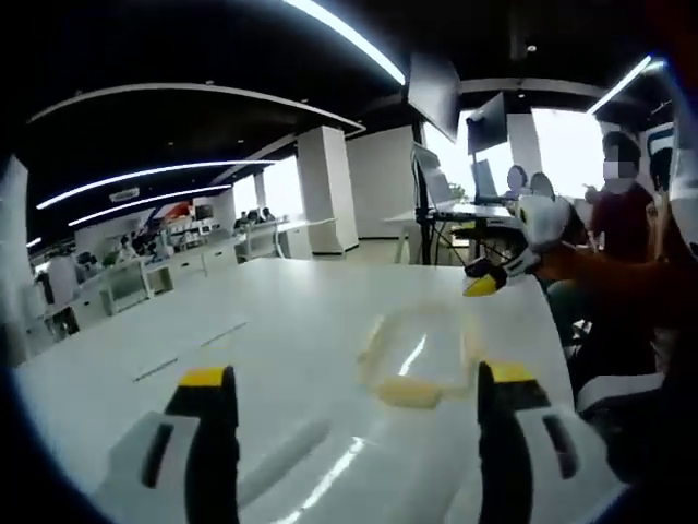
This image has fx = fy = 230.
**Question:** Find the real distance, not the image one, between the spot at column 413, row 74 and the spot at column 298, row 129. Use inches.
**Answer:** 175.8in.

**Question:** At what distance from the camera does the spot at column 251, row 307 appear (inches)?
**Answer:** 20.9in.

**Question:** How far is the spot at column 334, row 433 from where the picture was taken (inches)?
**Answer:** 7.2in.

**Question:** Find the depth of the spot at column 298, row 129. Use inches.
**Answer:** 162.1in.

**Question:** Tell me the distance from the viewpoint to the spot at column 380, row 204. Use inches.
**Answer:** 199.9in.

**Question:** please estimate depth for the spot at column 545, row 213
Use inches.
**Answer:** 8.9in.

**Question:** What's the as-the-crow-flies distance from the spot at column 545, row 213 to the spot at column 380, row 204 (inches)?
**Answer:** 197.4in.

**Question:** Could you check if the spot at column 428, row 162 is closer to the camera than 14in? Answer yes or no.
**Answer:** No.

